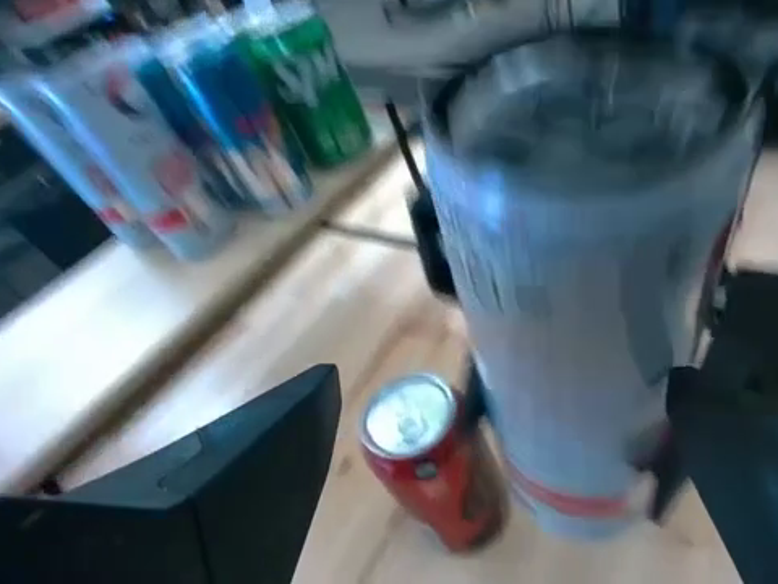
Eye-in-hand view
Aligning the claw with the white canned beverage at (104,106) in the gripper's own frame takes 0.249 m to the left and 0.057 m up.
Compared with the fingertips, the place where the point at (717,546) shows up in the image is lower.
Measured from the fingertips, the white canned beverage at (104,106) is 0.376 m away.
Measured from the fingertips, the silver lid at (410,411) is 0.180 m away.
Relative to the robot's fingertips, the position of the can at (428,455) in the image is lower.
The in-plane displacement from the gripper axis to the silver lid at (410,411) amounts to 0.035 m to the left and 0.098 m down.
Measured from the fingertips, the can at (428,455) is 0.167 m away.
